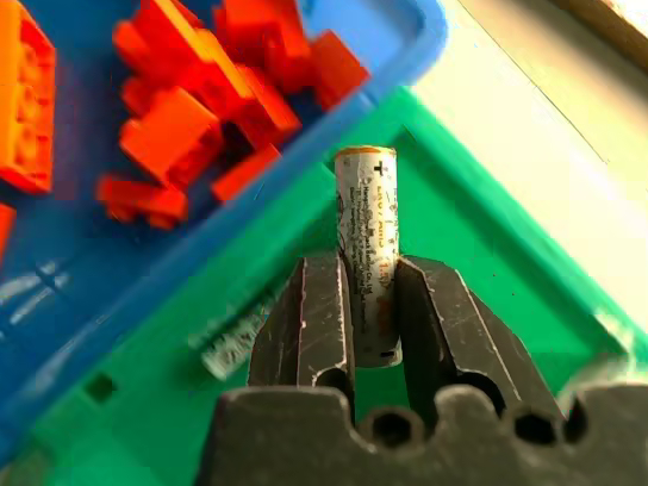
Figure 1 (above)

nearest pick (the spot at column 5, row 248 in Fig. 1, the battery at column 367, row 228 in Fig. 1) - the battery at column 367, row 228 in Fig. 1
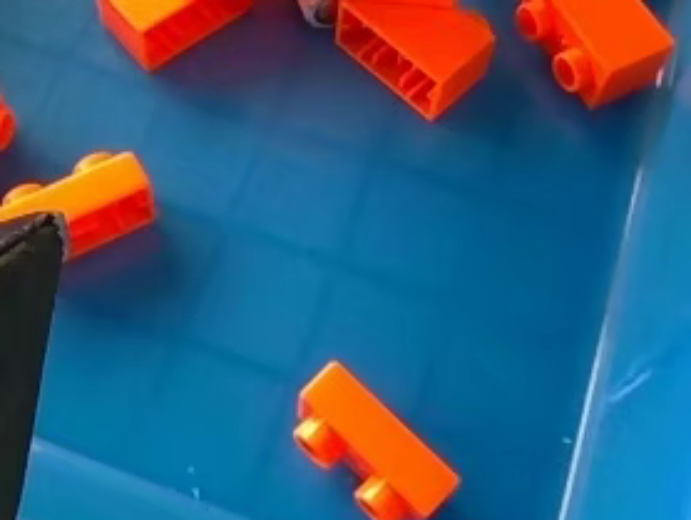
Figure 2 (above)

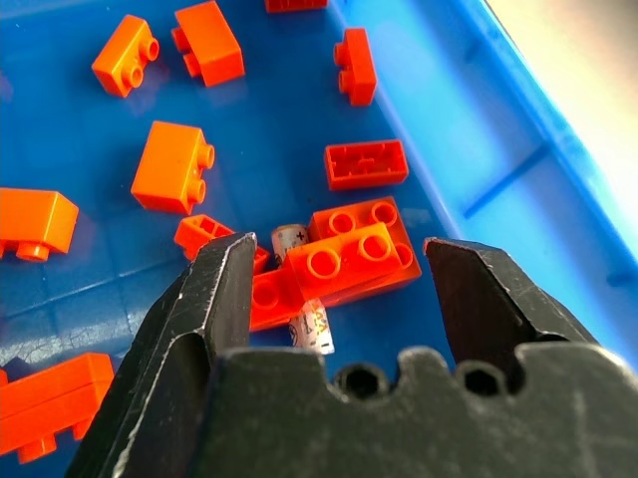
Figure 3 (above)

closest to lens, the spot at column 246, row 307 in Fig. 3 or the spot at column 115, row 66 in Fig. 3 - the spot at column 246, row 307 in Fig. 3
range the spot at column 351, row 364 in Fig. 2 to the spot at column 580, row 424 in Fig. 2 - 4.3 cm
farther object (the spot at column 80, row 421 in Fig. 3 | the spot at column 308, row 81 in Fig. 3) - the spot at column 308, row 81 in Fig. 3
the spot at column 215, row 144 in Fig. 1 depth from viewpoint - 18.3 cm
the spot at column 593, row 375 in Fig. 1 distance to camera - 15.1 cm
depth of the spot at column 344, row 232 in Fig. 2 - 19.6 cm
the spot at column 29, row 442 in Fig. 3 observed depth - 11.1 cm
